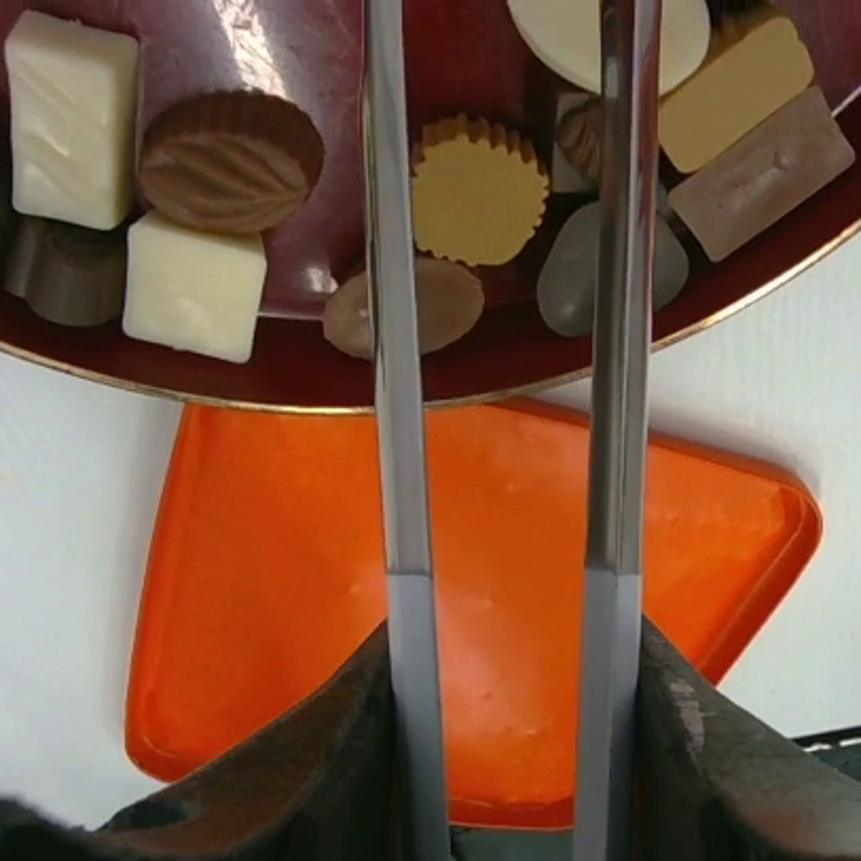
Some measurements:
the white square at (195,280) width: 3 cm.
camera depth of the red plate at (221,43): 18 cm.
